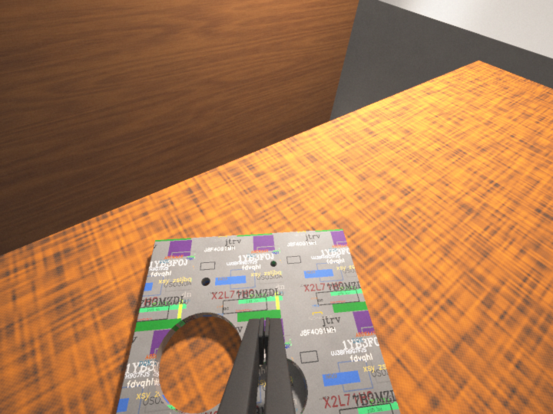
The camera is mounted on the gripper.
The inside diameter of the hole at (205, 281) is 0.7 cm.
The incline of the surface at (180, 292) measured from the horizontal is 0°.
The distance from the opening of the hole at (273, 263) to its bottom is 0.6 cm.
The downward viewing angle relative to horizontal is 52°.
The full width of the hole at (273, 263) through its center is 0.5 cm.
